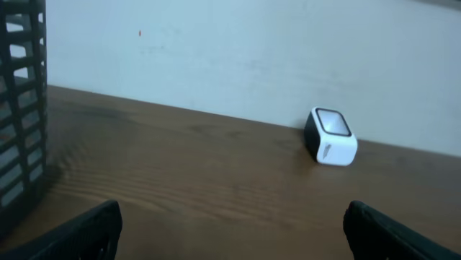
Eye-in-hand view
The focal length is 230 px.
**What's the range from the camera to the basket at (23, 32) in cm?**
roughly 21.2 cm

**how much do we translate the arm in the plane normal to the approach direction to target the basket
(Unit: cm)**
19.1 cm to the left, then 5.9 cm up

